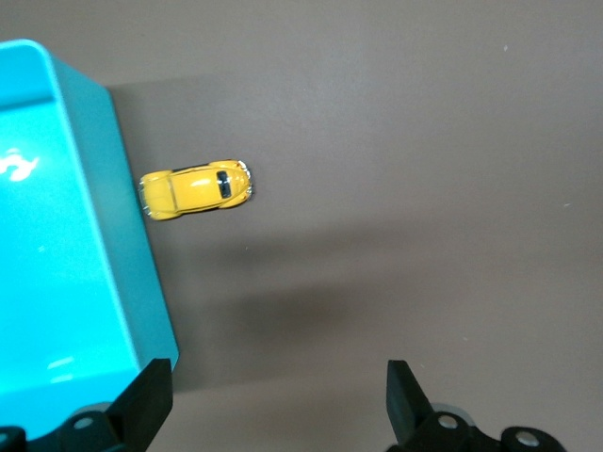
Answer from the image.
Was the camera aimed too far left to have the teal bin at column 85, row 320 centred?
No.
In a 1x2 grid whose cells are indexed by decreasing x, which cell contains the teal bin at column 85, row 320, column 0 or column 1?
Column 1.
